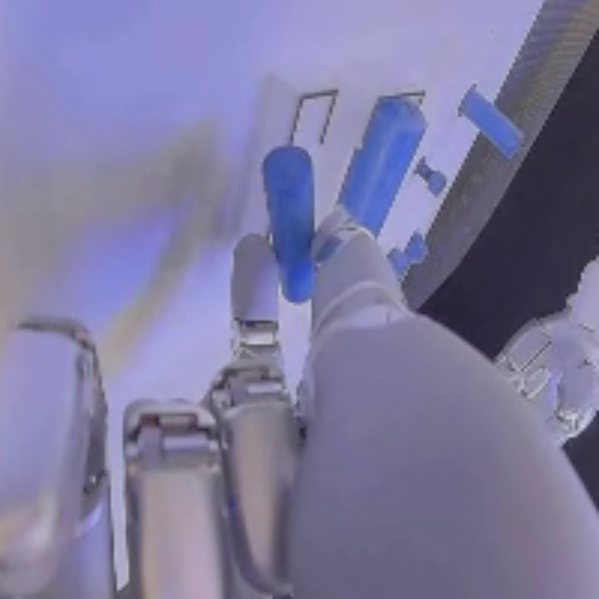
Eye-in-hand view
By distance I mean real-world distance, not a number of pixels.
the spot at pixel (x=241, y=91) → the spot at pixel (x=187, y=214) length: 36 millimeters
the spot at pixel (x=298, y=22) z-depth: 116 millimeters
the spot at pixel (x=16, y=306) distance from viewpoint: 95 millimeters
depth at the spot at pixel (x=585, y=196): 635 millimeters
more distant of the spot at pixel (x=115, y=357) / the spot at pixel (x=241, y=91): the spot at pixel (x=115, y=357)
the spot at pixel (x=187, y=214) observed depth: 131 millimeters
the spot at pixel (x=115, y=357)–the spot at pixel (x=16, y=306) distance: 49 millimeters
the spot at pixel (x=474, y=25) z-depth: 199 millimeters
